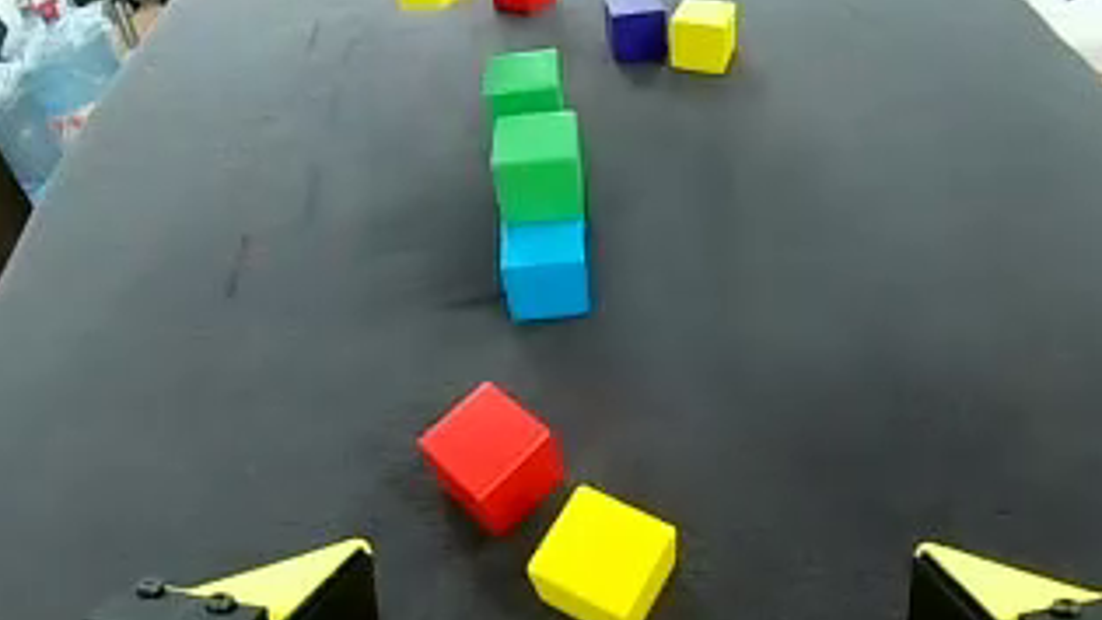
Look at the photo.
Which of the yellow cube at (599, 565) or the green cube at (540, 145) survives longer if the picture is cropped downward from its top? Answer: The yellow cube.
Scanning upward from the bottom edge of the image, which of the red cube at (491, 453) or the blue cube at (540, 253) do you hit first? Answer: The red cube.
